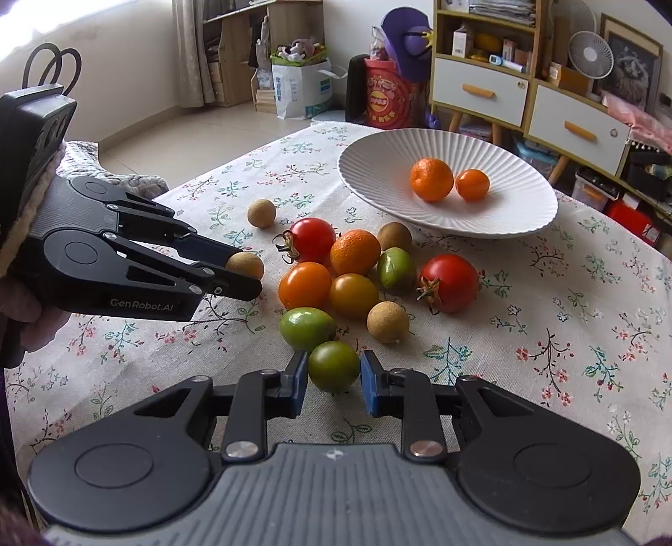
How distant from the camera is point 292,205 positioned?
29.8 centimetres

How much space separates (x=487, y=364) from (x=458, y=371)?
0.81 inches

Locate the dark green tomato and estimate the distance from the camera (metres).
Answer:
[334, 366], 0.136 metres

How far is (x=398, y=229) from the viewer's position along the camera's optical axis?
227 millimetres

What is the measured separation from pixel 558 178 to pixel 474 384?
1.191 meters

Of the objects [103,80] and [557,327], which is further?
[103,80]

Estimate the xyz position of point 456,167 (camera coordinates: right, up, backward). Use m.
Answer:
(0.134, 0.129, -0.305)

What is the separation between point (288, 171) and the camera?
349mm

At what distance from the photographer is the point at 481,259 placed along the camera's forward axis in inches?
9.01

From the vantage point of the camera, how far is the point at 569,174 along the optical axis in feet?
2.857

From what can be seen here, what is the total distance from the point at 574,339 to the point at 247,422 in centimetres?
22.1

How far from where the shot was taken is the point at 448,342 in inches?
7.14

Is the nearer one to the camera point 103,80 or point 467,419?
point 467,419

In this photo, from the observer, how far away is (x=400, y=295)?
0.207m

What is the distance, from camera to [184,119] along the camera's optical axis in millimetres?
1736

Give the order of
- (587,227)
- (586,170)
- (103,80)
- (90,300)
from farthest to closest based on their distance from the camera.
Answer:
1. (103,80)
2. (586,170)
3. (587,227)
4. (90,300)

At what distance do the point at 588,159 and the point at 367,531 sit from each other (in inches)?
46.83

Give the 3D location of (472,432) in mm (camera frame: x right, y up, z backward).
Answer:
(35, -37, -67)
